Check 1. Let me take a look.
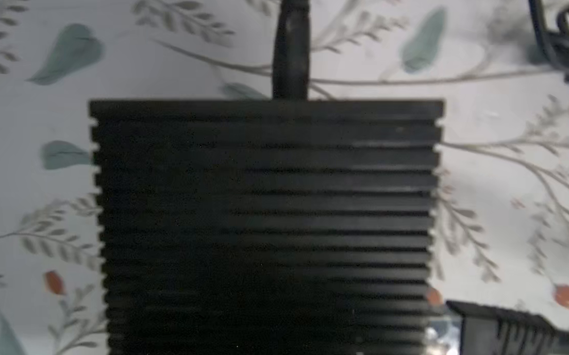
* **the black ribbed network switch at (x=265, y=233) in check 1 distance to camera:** 74 millimetres
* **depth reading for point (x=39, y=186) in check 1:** 134 millimetres
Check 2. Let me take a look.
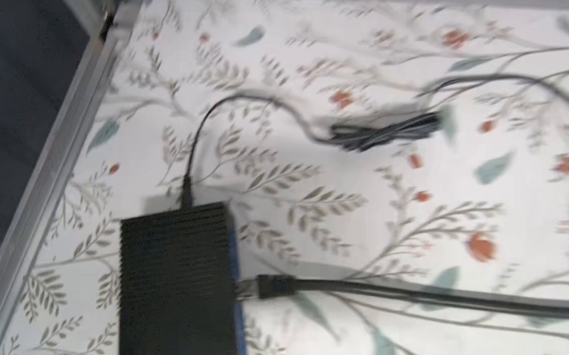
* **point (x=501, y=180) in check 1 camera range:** 154 millimetres
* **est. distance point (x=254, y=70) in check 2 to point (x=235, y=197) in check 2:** 99 millimetres
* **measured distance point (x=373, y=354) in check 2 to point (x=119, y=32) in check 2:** 320 millimetres
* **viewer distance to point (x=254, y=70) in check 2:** 276 millimetres
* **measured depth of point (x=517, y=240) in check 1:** 151 millimetres
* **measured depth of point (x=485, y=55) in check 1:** 161 millimetres
